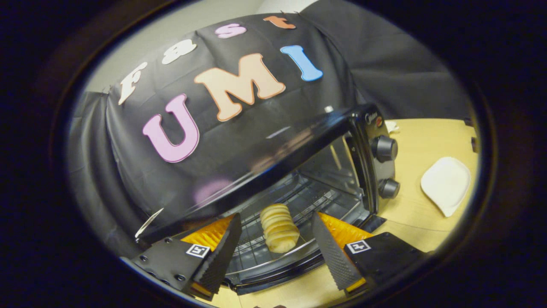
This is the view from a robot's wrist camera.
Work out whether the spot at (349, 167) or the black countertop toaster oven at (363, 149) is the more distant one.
spot at (349, 167)
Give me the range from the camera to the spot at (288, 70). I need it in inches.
23.1
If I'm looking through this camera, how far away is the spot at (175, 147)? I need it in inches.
20.3
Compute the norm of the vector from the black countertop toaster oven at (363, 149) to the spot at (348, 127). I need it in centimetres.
3.7
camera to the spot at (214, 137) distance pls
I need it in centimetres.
55.9
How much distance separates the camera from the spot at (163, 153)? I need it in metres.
0.502
